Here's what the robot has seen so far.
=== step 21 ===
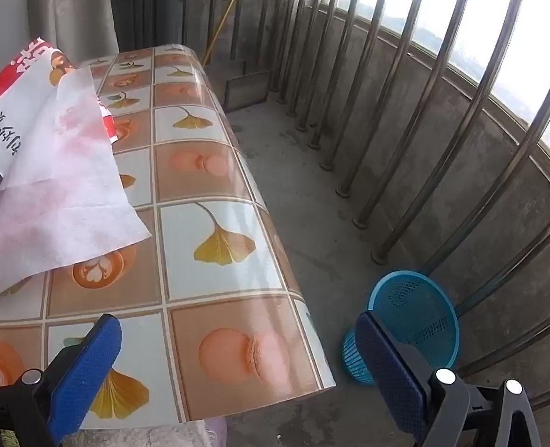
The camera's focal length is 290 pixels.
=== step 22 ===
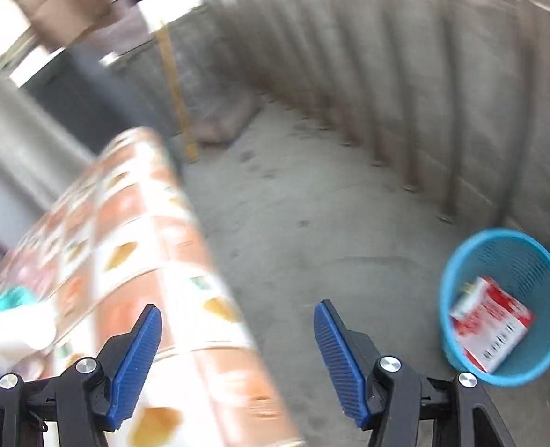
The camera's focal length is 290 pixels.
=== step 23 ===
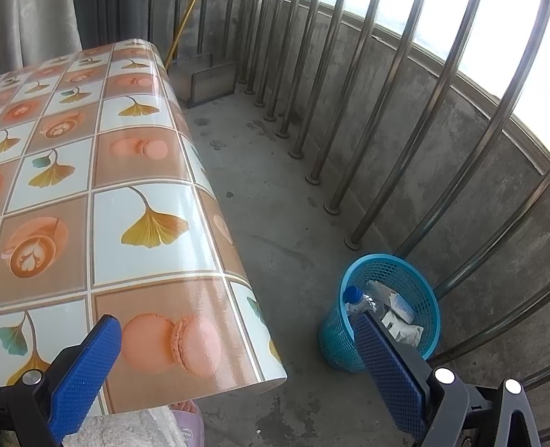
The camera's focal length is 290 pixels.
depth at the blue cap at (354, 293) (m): 0.52
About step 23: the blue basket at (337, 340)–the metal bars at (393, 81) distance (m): 0.65
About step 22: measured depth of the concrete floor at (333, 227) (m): 0.81
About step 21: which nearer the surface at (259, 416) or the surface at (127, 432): surface at (127, 432)
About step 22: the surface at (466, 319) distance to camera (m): 0.44
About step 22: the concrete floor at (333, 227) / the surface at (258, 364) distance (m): 0.61
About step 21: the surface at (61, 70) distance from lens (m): 0.21
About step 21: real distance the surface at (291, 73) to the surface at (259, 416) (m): 1.52
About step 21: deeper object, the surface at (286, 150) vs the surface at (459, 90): surface at (286, 150)
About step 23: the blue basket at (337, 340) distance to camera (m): 0.57
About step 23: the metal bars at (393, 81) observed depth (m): 0.65
